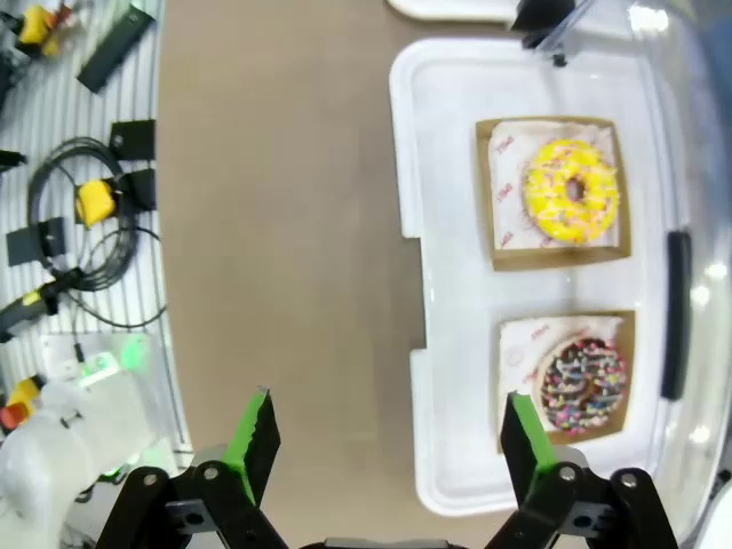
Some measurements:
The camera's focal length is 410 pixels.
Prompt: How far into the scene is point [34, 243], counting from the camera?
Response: 505 mm

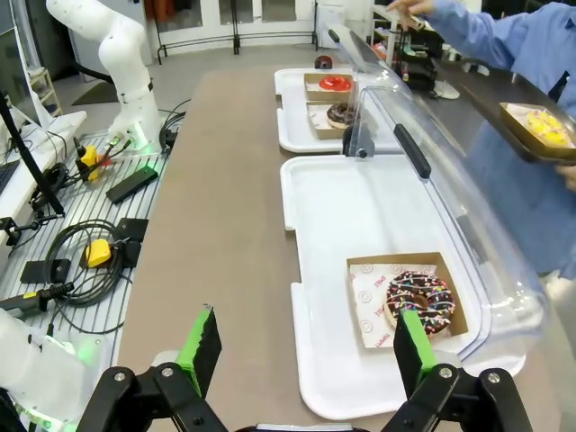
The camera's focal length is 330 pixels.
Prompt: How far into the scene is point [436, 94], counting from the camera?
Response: 3085 mm

